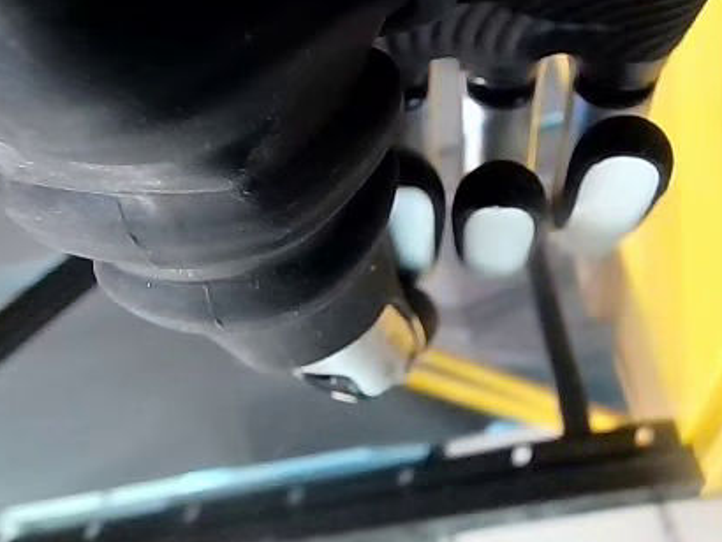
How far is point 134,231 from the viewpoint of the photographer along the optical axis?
64 mm

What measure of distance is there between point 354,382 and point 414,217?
1.41 inches

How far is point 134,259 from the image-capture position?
2.70 inches

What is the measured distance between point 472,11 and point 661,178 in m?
0.057

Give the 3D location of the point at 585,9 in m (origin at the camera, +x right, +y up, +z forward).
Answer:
(0.035, 0.040, 0.080)

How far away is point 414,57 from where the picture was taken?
0.093 meters

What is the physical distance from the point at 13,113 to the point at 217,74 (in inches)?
0.70

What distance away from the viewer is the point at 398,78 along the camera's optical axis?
7.6cm

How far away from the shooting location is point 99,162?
5.3cm

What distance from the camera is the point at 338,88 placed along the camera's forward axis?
2.44 inches

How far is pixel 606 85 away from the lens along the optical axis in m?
0.103

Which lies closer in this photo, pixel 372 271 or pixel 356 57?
pixel 356 57

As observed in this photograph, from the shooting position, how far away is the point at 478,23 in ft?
0.278

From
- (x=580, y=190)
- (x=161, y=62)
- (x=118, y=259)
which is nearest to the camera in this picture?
(x=161, y=62)

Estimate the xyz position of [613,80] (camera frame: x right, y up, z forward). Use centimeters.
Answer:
(5.0, 3.8, 10.1)

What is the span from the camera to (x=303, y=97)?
0.058 meters

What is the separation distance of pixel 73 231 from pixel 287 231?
25 millimetres

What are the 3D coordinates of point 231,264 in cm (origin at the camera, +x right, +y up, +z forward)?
(-1.6, 0.1, 7.0)

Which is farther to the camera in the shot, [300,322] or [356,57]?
[300,322]

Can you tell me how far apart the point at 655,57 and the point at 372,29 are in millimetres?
64

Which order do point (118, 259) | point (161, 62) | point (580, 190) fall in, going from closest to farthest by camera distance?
point (161, 62)
point (118, 259)
point (580, 190)

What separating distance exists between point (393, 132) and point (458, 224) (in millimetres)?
51

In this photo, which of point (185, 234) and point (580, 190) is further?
point (580, 190)
